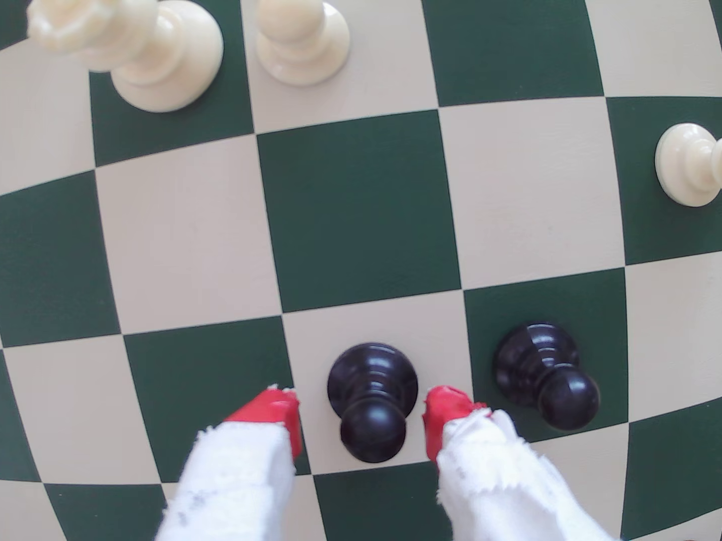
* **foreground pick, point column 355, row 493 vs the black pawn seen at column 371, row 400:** black pawn seen at column 371, row 400
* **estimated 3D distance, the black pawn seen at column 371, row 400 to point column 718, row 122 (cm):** 10.3
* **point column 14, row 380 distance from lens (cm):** 13.1
